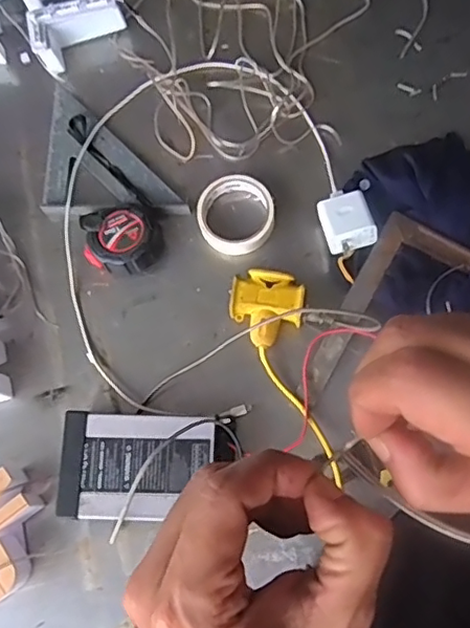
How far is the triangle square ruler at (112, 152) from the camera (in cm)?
71.9
